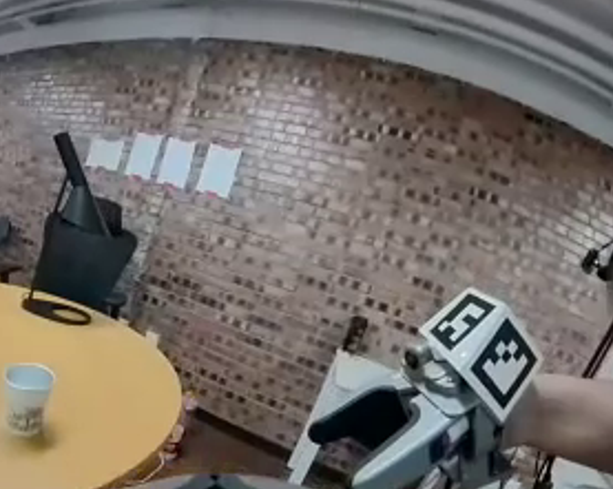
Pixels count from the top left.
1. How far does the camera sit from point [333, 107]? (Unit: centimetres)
191
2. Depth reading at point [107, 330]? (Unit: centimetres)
81
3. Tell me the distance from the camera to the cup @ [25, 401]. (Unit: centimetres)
30
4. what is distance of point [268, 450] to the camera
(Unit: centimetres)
171
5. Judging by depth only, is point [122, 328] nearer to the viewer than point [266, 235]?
yep
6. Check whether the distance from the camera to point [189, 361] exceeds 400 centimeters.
nope
